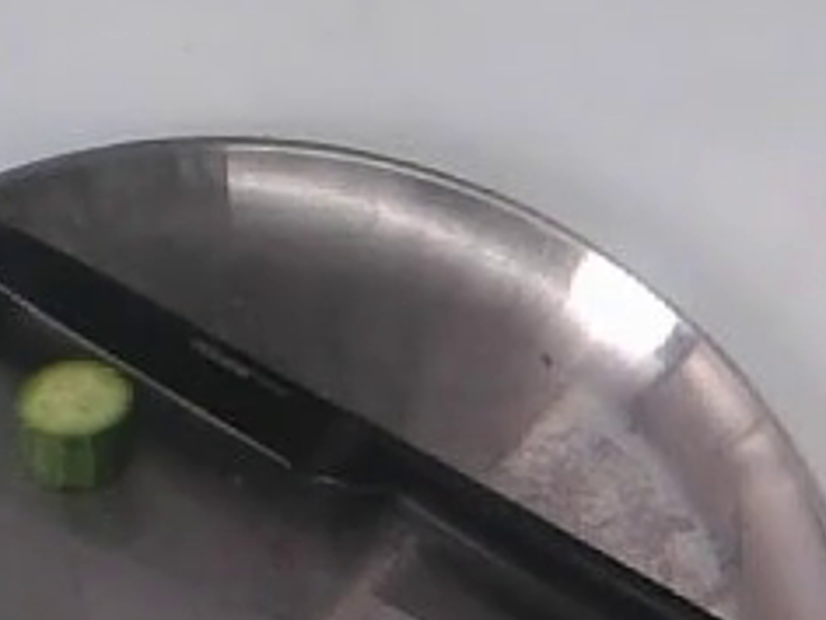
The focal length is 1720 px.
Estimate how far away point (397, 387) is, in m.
0.431
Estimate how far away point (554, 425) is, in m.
0.438
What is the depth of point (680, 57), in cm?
54.0
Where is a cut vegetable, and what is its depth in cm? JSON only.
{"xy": [78, 401], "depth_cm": 38.2}
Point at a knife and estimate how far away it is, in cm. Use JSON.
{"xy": [607, 611], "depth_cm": 39.6}
